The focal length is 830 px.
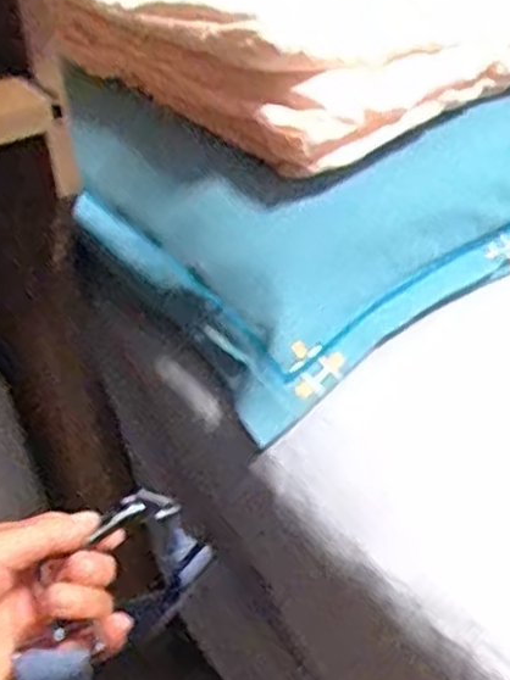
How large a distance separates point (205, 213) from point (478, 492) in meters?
0.243

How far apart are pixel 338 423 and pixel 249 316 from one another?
82 millimetres

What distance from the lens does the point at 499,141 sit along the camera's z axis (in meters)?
0.606

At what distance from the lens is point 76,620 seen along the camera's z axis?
0.353m

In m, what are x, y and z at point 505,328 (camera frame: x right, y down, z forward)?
(0.162, -0.007, 0.528)

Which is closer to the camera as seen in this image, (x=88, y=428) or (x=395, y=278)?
(x=395, y=278)

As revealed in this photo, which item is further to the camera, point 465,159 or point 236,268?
point 465,159

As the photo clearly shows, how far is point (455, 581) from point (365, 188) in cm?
26.3

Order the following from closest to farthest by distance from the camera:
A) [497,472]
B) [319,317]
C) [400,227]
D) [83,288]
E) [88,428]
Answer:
[497,472] → [319,317] → [400,227] → [83,288] → [88,428]

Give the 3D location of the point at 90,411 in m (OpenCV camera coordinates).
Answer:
(-0.151, 0.066, 0.765)

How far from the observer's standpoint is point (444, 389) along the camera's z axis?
479mm

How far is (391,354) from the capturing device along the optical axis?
0.502 m

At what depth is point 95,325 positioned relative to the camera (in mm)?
684

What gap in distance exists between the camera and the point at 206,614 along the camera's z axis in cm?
59.1

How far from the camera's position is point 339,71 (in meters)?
0.521

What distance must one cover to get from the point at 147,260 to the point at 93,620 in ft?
0.847

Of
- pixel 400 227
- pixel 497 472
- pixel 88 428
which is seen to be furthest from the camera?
pixel 88 428

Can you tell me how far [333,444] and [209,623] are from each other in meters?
0.211

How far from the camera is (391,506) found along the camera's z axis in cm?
42.4

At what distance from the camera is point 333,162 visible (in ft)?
1.685

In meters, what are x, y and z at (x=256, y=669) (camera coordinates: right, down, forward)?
(0.001, 0.243, 0.603)

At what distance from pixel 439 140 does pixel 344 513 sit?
0.293 meters

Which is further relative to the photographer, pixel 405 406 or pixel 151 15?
pixel 151 15
